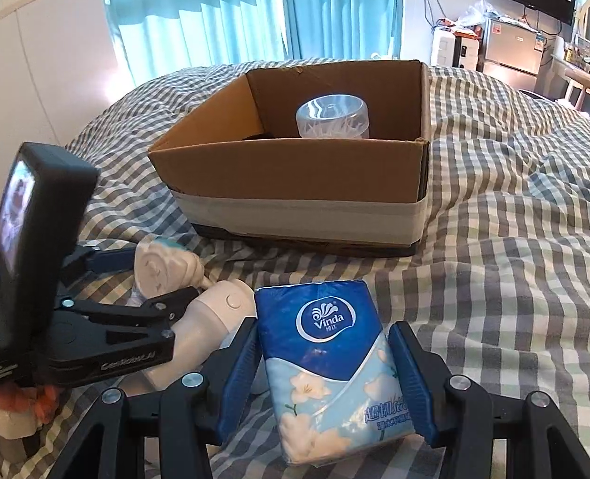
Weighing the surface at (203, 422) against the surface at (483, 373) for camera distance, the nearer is the surface at (203, 422).
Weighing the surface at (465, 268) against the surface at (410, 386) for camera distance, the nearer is the surface at (410, 386).
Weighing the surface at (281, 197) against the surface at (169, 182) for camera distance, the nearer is the surface at (281, 197).
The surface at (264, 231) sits 24.1 cm from the camera.
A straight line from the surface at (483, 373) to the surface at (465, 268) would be 7.4 cm long.
